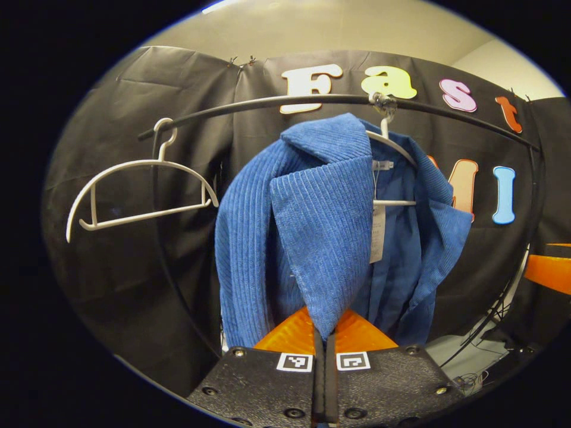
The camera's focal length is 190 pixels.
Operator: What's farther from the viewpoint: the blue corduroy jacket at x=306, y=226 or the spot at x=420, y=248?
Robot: spot at x=420, y=248
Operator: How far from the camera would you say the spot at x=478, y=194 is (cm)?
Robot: 42.9
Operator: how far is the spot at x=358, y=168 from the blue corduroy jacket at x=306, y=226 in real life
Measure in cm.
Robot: 5.5
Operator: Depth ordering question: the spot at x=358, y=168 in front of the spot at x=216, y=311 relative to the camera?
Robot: Yes.
